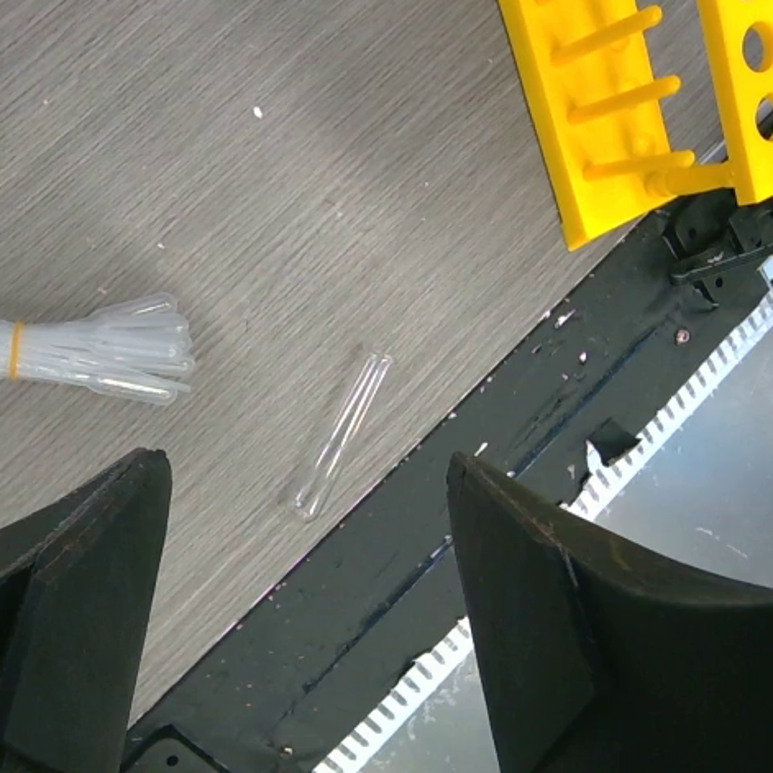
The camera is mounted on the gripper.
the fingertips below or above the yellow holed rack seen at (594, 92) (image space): below
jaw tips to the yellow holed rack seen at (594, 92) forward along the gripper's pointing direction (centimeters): 26.6
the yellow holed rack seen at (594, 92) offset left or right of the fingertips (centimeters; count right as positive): +15.7
